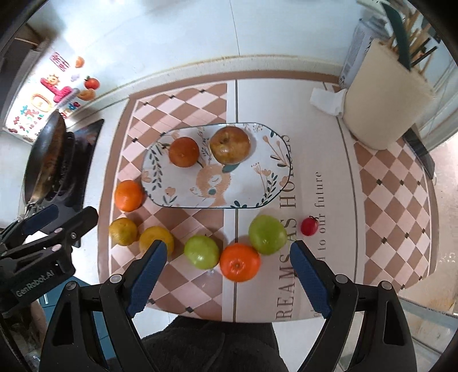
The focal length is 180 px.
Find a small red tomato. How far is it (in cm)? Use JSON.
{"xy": [309, 225], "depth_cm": 25.7}
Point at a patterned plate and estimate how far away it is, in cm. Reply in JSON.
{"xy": [252, 183], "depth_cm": 30.3}
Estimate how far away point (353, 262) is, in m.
0.25
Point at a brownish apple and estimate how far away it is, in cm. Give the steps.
Pixel: (230, 144)
Opposite edges: (219, 129), (241, 162)
Apparent span = sqrt((241 - 219)**2 + (162 - 129)**2) = 40 px
Actual span ~ 6.4 cm
Depth = focal length * actual span / apparent span = 180 * 6.4 / 40 = 28.8 cm
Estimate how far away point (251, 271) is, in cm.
24.0
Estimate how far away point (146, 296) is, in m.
0.07
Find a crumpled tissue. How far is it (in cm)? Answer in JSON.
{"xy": [326, 100], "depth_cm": 31.4}
